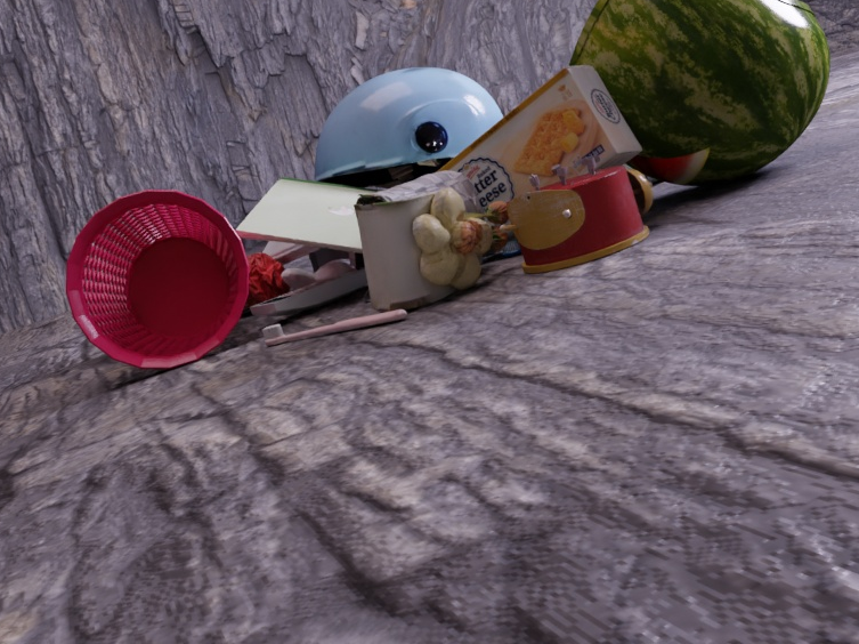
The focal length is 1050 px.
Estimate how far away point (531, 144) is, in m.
1.04
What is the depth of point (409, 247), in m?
0.93
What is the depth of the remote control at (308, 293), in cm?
118.5
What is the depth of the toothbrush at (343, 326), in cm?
95.5
